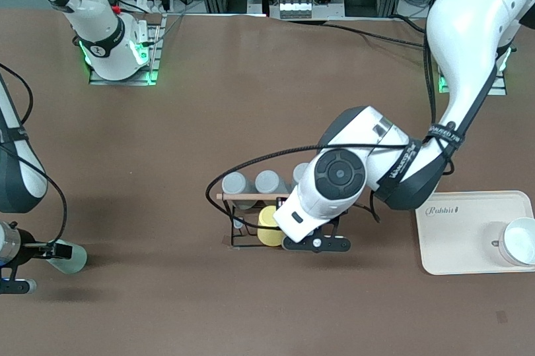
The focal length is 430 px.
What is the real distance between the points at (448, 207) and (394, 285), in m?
0.262
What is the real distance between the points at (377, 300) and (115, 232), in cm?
69.3
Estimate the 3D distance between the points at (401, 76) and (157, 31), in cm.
75.7
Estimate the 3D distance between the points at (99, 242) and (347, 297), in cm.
64.9
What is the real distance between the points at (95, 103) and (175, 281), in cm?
59.6
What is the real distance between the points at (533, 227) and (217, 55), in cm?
100.6
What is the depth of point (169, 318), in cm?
104.7
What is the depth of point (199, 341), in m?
1.030
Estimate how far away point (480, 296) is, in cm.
106.3
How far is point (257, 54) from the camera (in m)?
1.290
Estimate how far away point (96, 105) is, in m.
1.249
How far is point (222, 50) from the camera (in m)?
1.305
